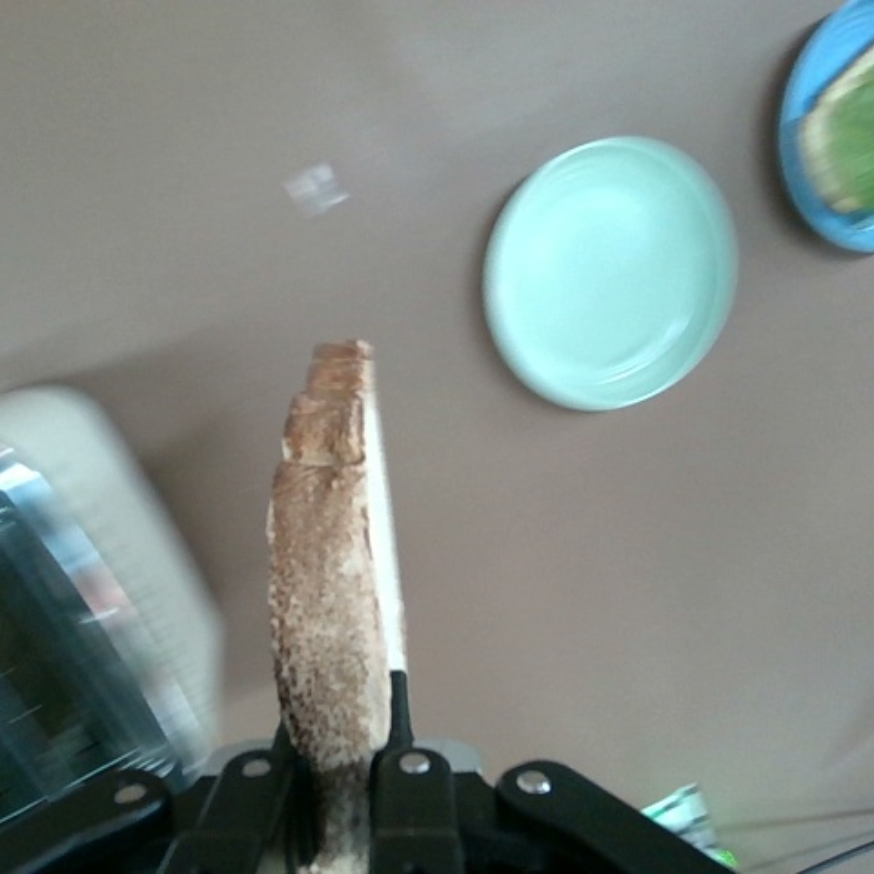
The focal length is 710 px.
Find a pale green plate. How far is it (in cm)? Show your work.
Position in the image: (612, 246)
Endpoints: (610, 139), (610, 408)
Size in pixels = 408 - 139 = 269 px
True size ≈ 20.2 cm
Distance = focal length × true size / size in pixels = 710 × 20.2 / 269 = 53.3 cm
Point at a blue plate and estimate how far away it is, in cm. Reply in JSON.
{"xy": [851, 226], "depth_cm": 58.1}
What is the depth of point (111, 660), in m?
0.347
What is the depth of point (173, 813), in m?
0.112
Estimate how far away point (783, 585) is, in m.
0.660
